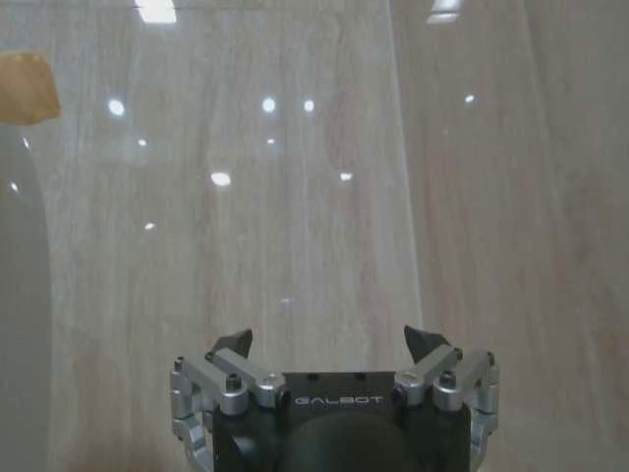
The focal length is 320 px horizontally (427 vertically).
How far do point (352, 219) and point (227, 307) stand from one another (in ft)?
0.686

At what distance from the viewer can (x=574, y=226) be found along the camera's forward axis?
0.230 m

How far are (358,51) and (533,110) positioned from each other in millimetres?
345

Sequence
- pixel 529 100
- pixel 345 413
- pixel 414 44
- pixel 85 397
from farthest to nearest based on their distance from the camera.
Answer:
pixel 414 44, pixel 85 397, pixel 529 100, pixel 345 413

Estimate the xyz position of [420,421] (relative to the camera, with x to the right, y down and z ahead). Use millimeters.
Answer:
(38, 51, 123)

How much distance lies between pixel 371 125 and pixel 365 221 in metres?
0.124

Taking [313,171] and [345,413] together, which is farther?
[313,171]

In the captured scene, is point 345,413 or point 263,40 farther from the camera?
point 263,40

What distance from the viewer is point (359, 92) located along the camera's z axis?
534mm

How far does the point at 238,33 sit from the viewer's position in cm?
54.0

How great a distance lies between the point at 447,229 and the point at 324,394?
0.325 metres

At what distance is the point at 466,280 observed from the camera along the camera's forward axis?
370 mm

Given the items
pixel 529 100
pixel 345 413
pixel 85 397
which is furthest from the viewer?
pixel 85 397

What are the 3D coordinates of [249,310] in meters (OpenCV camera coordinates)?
(-0.101, 0.070, 0.459)

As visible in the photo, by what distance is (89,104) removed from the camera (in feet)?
1.623

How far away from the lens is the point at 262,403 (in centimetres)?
12.6

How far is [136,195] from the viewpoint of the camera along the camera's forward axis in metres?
0.473

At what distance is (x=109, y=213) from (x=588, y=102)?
550mm

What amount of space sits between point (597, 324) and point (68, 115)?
26.10 inches

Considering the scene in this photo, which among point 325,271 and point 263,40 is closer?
point 325,271

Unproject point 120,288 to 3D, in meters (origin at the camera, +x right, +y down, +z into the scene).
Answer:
(-0.282, 0.046, 0.448)

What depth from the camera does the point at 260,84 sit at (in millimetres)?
524

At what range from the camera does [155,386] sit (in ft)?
1.416
